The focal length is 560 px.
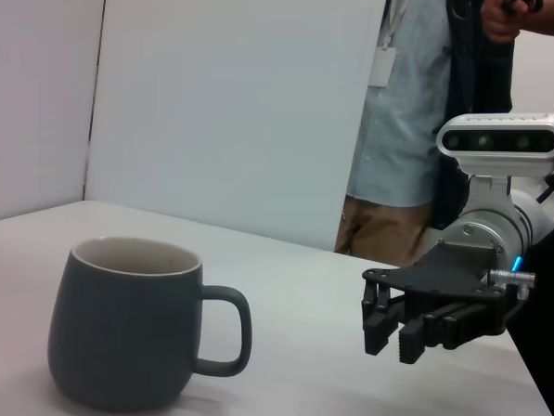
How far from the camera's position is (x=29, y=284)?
0.531 m

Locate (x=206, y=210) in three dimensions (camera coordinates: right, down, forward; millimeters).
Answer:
(-111, 4, 884)

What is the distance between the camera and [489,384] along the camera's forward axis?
19.73 inches

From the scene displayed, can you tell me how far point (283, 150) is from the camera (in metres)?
0.852

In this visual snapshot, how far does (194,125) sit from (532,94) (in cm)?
118.8

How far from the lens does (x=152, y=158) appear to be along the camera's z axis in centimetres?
88.3

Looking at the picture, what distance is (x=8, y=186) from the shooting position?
0.714 metres

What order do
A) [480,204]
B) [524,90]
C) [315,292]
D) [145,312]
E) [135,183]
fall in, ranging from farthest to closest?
[524,90] > [135,183] > [315,292] > [480,204] > [145,312]

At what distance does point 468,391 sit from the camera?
0.482 metres

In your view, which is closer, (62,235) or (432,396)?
(432,396)

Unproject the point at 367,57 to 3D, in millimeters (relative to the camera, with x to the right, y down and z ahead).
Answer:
(128, -216, 815)

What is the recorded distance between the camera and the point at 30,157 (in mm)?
747

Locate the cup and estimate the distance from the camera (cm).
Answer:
[124, 326], 34.2 cm

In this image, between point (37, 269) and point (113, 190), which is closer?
point (37, 269)

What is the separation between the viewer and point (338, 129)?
83.5 centimetres

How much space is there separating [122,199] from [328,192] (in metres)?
0.329

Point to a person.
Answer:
(410, 124)

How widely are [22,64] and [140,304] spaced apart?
0.489 m

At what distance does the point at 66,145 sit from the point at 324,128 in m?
0.379
